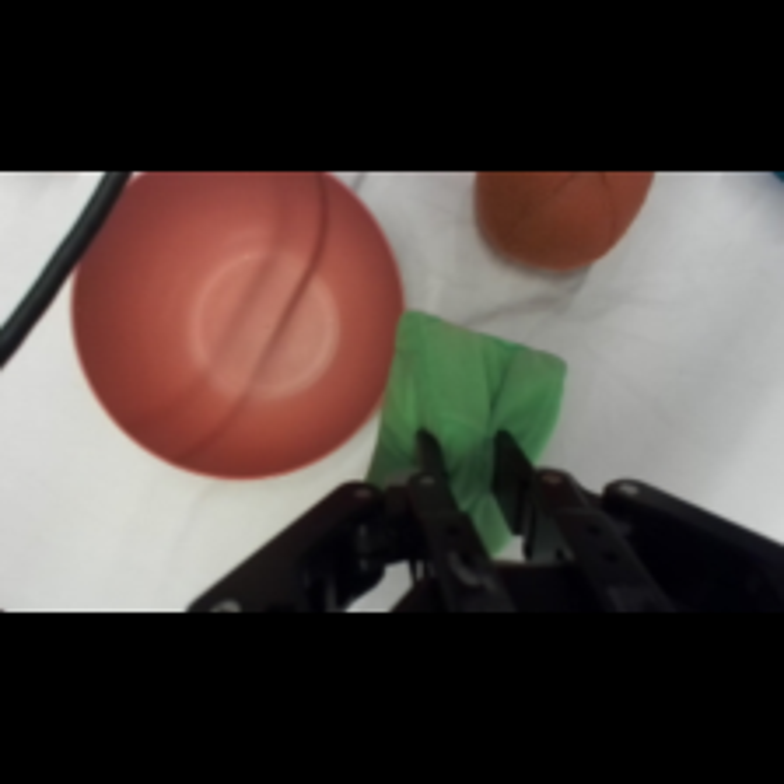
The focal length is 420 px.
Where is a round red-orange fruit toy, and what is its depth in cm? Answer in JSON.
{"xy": [561, 222], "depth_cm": 21.7}
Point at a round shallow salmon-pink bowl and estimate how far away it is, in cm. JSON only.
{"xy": [236, 323], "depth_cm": 28.0}
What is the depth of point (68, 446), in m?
0.29
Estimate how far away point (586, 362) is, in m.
0.28
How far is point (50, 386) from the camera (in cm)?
28.6
